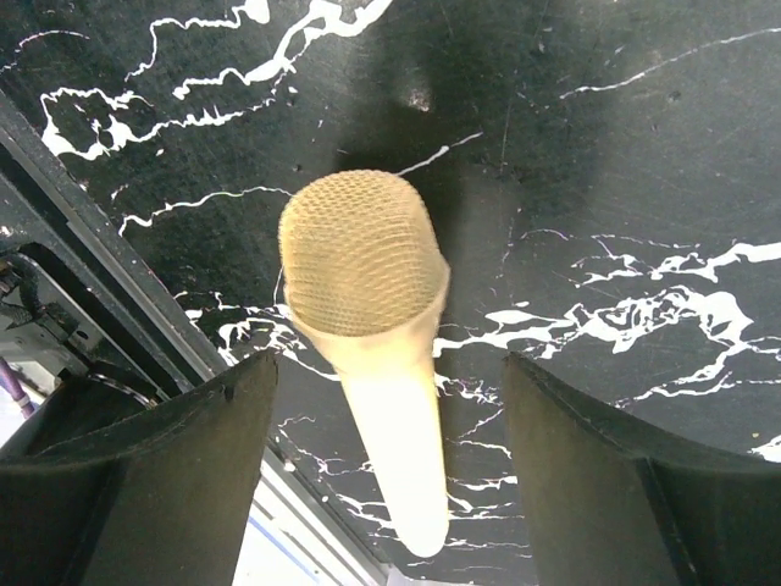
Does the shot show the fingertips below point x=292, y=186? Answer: yes
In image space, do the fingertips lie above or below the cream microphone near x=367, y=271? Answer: below
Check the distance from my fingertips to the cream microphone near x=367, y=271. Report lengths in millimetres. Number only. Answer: 38
